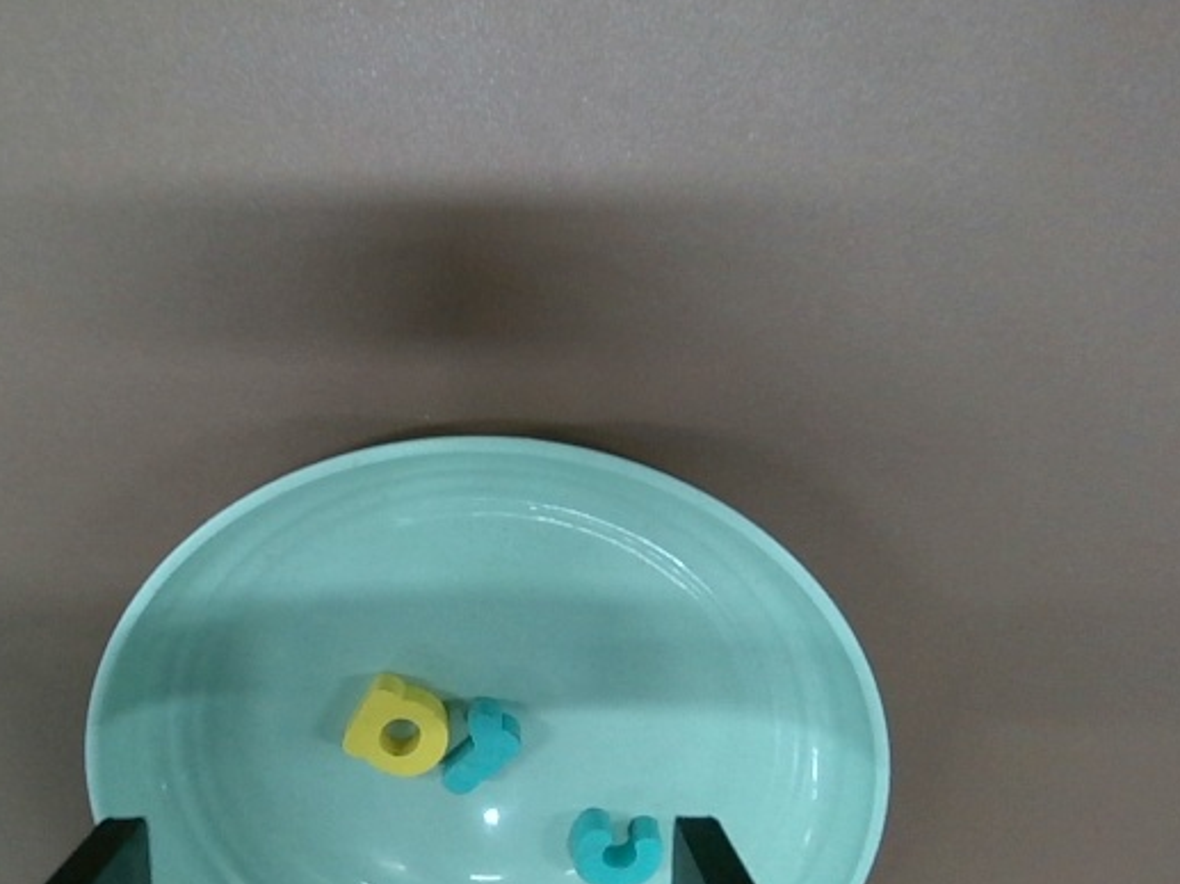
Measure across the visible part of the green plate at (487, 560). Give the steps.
Physical span ≈ 19.4 cm
Edge pixels: (85, 738), (886, 738)
Apparent span = 886 - 85 = 801 px
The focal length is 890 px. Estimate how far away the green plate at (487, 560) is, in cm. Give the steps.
Depth = focal length * physical span / apparent span = 890 * 19.4 / 801 = 21.6 cm
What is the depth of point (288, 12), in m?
0.178
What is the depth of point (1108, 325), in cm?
19.4
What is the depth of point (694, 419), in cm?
20.6
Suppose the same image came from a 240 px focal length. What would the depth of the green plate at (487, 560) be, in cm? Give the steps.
Depth = focal length * physical span / apparent span = 240 * 19.4 / 801 = 5.8 cm
